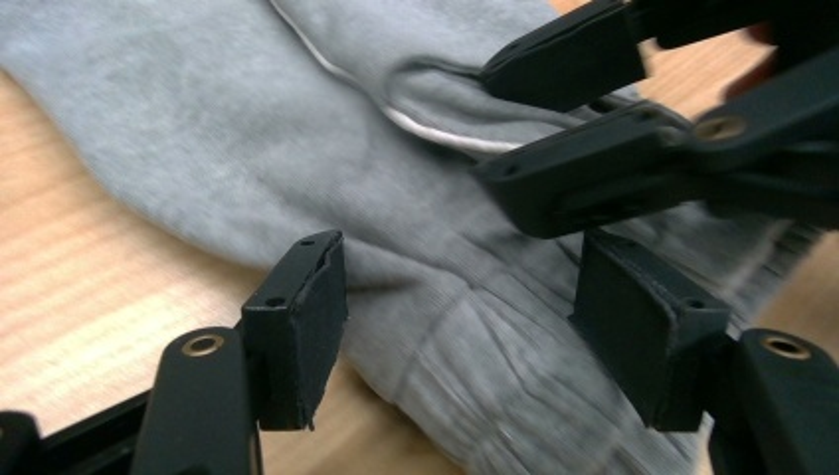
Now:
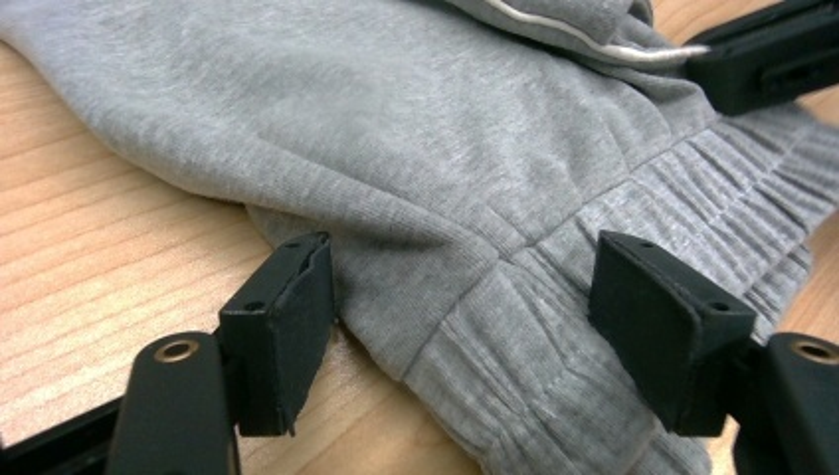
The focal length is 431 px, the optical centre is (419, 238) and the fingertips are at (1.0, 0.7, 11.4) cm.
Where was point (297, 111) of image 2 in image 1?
[291, 156]
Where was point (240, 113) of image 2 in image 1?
[240, 158]
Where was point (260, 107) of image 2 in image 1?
[257, 152]
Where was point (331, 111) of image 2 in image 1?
[320, 157]
